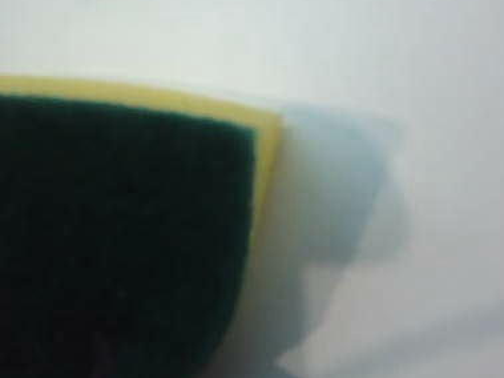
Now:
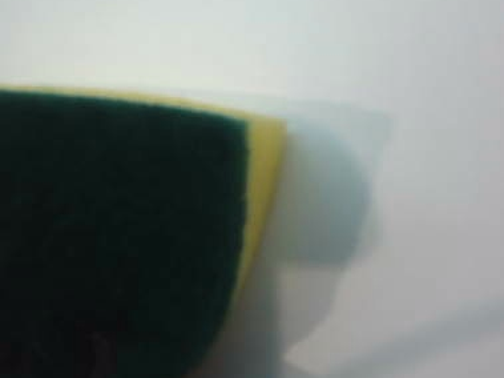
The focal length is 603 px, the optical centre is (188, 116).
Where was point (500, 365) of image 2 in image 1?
out of view
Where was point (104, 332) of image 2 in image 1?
on the gripper
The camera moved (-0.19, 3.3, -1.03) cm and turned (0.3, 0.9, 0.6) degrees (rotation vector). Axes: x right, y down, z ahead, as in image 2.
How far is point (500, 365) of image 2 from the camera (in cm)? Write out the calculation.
Match in image 1: out of view, so can't triangulate
Depth ≈ 9.1 cm
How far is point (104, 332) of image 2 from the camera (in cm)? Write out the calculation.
Match in image 1: it moves with the camera, so can't triangulate
Depth ≈ 8.5 cm
